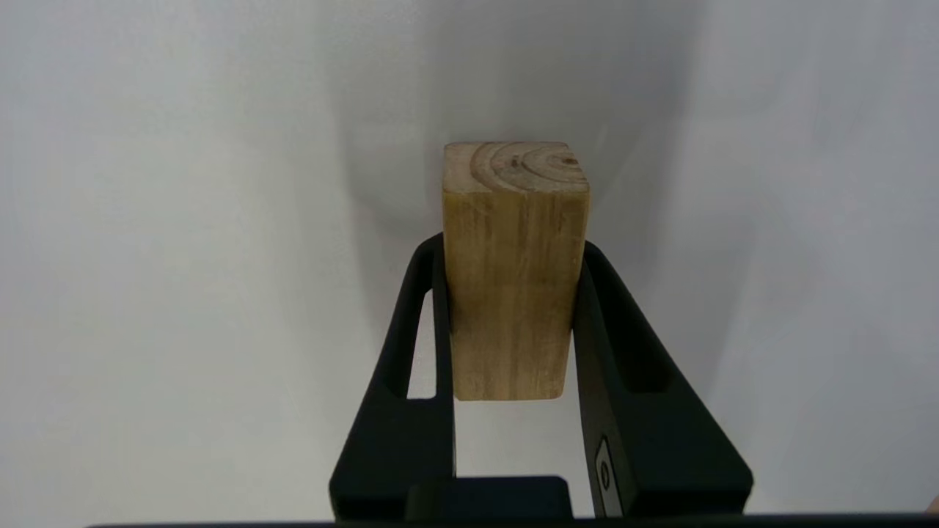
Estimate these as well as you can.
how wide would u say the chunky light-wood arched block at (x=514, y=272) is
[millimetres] Approx. 29 millimeters.
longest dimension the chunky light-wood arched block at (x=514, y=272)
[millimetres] Approx. 64 millimeters.
